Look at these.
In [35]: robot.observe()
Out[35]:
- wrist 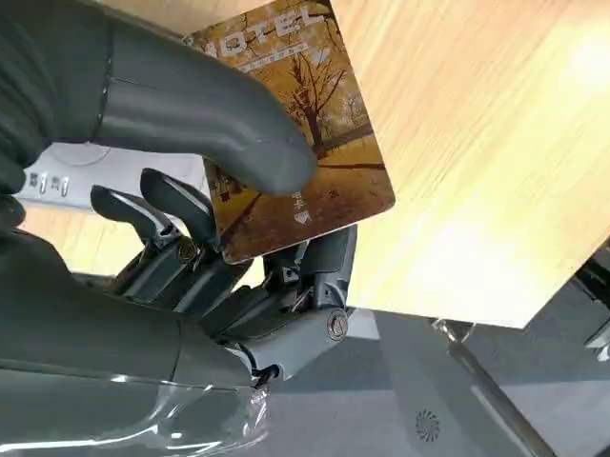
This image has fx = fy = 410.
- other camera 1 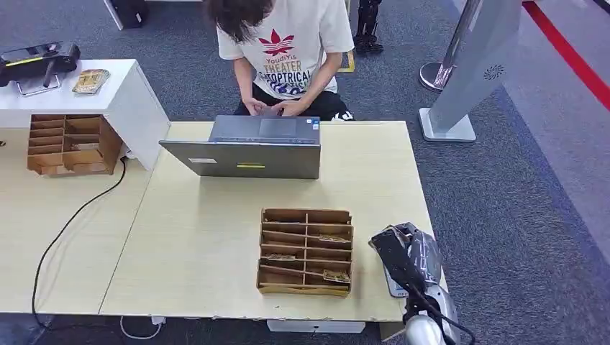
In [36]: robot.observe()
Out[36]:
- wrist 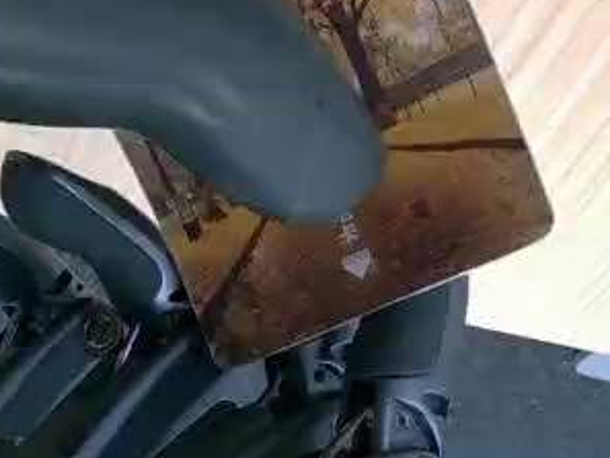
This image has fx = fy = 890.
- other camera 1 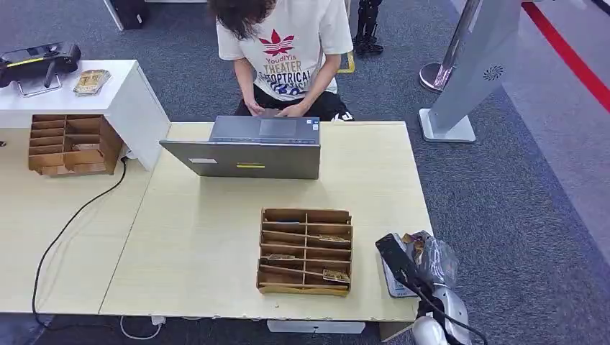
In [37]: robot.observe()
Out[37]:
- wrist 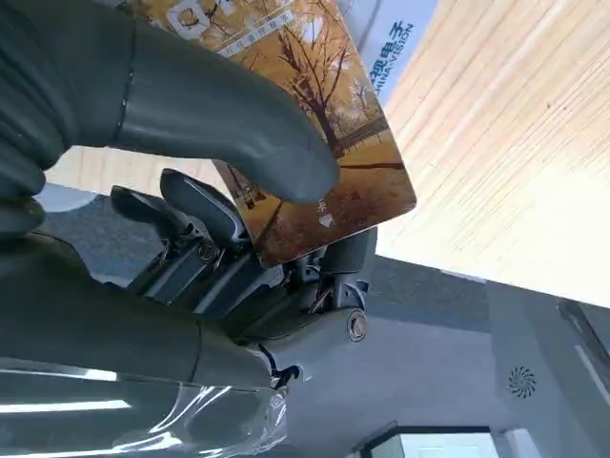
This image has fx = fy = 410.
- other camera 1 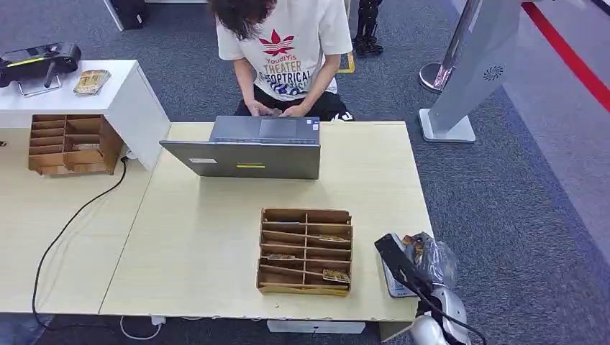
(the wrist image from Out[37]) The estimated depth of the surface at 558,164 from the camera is 20.3 centimeters.
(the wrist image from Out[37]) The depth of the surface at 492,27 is 14.7 centimeters.
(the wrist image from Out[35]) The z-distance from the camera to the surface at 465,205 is 33.5 centimeters.
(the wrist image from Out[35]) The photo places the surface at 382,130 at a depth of 25.9 centimeters.
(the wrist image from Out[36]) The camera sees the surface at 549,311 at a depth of 25.3 centimeters.
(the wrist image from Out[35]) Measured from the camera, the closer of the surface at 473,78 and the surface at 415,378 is the surface at 473,78.
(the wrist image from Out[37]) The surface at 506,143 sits 18.9 centimeters from the camera.
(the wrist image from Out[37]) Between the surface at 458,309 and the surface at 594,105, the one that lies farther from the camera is the surface at 458,309.
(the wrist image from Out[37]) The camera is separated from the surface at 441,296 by 176.9 centimeters.
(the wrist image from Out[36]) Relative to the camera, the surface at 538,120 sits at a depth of 20.4 centimeters.
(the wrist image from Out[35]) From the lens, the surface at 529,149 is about 32.3 centimeters away.
